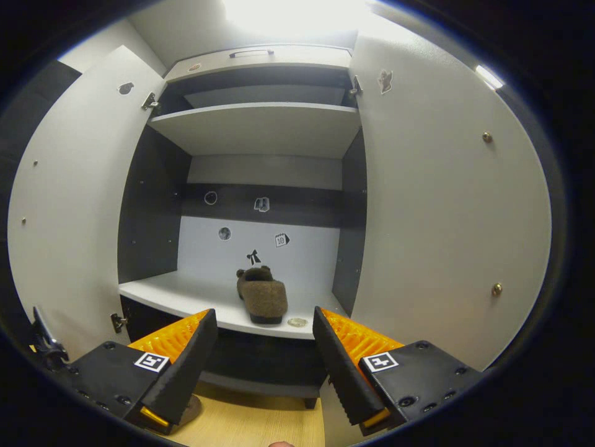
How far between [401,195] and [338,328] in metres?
0.16

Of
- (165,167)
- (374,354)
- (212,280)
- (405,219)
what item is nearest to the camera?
(374,354)

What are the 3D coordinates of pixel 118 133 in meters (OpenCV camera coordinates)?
(-0.341, -0.212, 0.228)

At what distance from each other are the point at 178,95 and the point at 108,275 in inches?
22.21

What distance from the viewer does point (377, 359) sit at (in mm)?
65

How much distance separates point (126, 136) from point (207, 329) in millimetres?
435

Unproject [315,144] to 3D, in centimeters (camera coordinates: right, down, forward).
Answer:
(5.2, -23.3, 48.0)

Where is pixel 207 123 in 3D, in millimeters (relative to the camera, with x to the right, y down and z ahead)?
(-199, -268, 373)

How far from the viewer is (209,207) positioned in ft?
1.83

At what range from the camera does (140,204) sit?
1.158ft

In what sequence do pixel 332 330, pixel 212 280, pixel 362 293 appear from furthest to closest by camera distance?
pixel 212 280 > pixel 362 293 > pixel 332 330

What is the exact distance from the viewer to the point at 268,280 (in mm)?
361

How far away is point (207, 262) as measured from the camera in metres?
0.55

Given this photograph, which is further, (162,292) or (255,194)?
(255,194)

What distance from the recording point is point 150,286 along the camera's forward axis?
0.34 metres

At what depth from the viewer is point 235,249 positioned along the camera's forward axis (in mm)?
553

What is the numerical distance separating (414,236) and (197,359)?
0.650ft

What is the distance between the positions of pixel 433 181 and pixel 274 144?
0.45m

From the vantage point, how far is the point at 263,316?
29.2 centimetres

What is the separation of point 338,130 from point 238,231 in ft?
1.34

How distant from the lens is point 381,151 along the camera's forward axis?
0.24m

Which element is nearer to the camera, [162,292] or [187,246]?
[162,292]

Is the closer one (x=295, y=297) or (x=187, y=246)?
(x=295, y=297)
